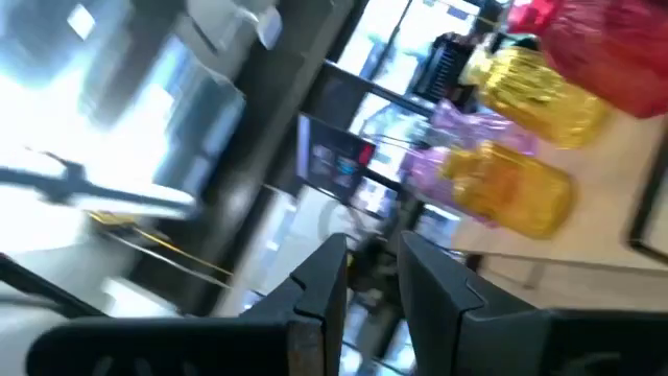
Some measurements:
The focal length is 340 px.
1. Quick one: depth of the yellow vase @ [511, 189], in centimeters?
Around 26.2 cm.
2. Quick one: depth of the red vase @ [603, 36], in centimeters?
Around 19.9 cm.
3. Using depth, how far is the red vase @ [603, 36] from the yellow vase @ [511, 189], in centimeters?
approx 11.3 cm
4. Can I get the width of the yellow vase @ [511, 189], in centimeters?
Roughly 5.7 cm.
